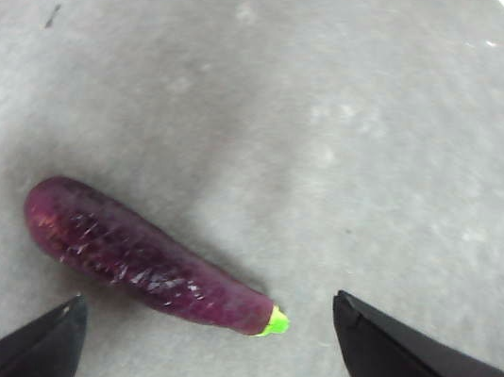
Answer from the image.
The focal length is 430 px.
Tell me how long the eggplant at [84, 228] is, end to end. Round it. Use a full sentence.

The span of the eggplant at [84, 228] along its longest direction is 0.17 metres.

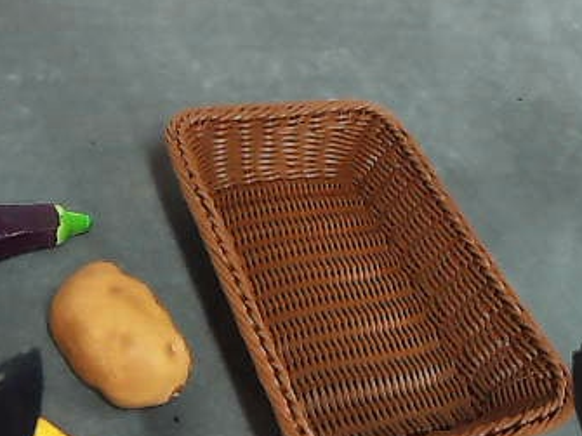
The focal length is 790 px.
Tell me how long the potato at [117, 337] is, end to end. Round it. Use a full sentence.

The span of the potato at [117, 337] along its longest direction is 0.09 metres.

